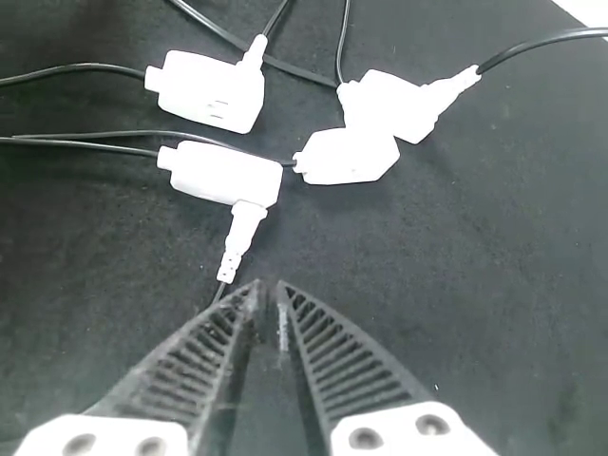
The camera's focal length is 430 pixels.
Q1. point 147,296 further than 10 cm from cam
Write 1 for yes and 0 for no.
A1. 1

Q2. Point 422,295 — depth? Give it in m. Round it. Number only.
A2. 0.24

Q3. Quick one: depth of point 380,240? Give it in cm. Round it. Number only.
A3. 24

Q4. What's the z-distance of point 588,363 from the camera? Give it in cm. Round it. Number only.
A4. 28

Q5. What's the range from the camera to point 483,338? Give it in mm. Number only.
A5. 250

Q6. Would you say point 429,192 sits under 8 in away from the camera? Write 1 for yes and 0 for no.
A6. 0

